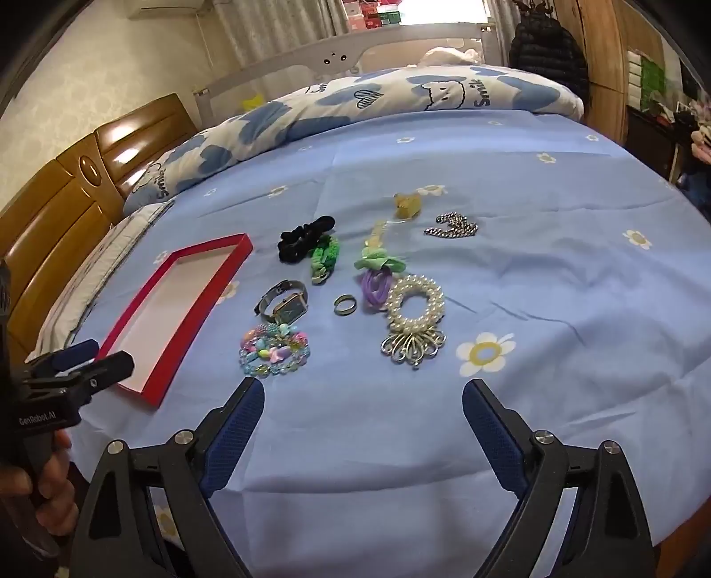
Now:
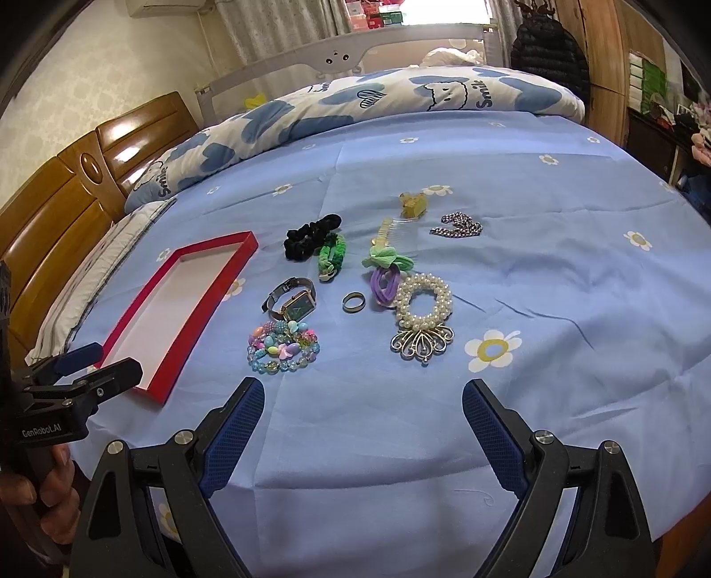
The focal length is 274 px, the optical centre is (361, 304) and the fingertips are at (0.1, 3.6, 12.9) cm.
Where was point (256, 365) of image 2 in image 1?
[247, 369]
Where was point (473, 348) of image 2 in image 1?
[465, 351]
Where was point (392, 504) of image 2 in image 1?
[388, 508]
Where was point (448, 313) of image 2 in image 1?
[440, 316]
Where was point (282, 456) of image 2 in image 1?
[273, 461]
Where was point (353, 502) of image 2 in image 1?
[349, 506]
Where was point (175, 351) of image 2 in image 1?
[169, 353]
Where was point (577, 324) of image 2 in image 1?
[573, 326]
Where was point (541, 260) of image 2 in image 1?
[537, 260]
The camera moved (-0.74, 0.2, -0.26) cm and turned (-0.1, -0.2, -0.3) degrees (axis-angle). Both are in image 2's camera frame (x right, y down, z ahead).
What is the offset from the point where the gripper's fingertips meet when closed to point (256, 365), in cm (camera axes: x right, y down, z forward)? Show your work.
Same point in image 1: (247, 369)
Lens distortion: small
With the camera's turn undone = (247, 369) rotated by (0.1, 0.2, 0.3) degrees = (248, 368)
Shift in x = 248 - 256 = -8 px, too small to triangulate
Depth ≈ 24.3 cm
Right of the camera ≈ -10.0 cm
Down from the camera ≈ 5.8 cm
From the fingertips = (right, down, depth) - fingertips = (-10.0, 5.8, 24.3) - (0.1, 3.6, 12.9) = (-10.1, 2.2, 11.4) cm
If I closed now, would that point be between the fingertips? no
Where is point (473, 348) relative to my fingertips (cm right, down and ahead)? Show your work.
Same point in image 1: (465, 351)
Lens distortion: small
With the camera's turn undone = (465, 351) rotated by (0.1, 0.2, 0.3) degrees = (466, 351)
Shift in x = 466 - 473 = -7 px, too small to triangulate
Depth ≈ 20.5 cm
Right of the camera ≈ 9.0 cm
Down from the camera ≈ 3.5 cm
From the fingertips = (right, down, depth) - fingertips = (9.0, 3.5, 20.5) - (0.1, 3.6, 12.9) = (8.9, -0.1, 7.6) cm
If I closed now, would that point be between the fingertips? no
